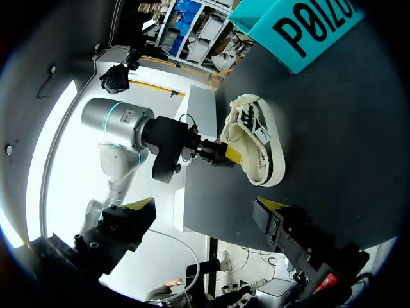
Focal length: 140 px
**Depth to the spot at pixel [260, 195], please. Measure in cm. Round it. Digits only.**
29

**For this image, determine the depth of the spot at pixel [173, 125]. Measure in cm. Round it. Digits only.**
23

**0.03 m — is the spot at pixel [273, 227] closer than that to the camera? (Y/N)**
N

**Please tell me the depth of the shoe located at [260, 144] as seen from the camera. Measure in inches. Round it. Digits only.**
9

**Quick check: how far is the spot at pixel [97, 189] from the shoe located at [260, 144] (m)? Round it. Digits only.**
1.75

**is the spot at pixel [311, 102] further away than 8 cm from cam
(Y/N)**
Y

